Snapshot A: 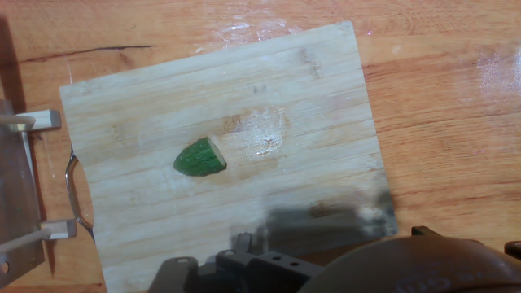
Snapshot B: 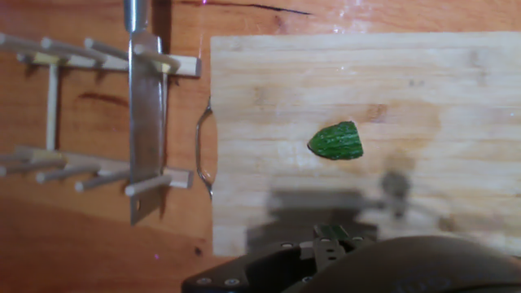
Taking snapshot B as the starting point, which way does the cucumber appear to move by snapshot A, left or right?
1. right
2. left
2
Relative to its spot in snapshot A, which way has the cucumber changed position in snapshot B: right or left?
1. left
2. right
2
